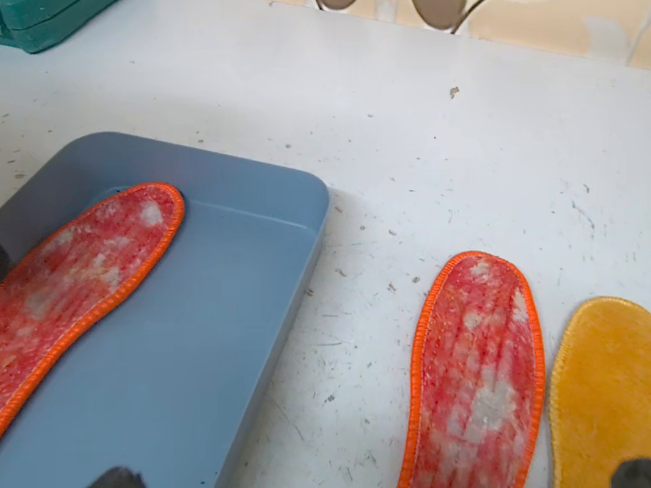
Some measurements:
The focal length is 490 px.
Query: I want to know how far the point at x=325, y=434 is from the camera. (in cm) Leave out the unit.
Result: 26.2
Query: How much distance separates the camera from the point at x=74, y=300? (in cm) Leave out the unit.
Result: 30.6
Query: the point at x=390, y=344 further from lens than the point at x=330, y=53
Answer yes or no.
Result: no
Query: depth of the point at x=515, y=64
(in cm) Leave out the unit.
Result: 49.7
Query: The point at x=306, y=129 is less than 30 centimetres from camera, true? Answer yes or no.
Result: no
Query: How far away does the point at x=70, y=103 sit from the point where this was shot? (in cm) Leave out the unit.
Result: 45.9
Query: In three-dimensional space, how far apart are the point at x=325, y=434 and the point at x=70, y=103? (in cm) Leave out the unit.
Result: 36.7
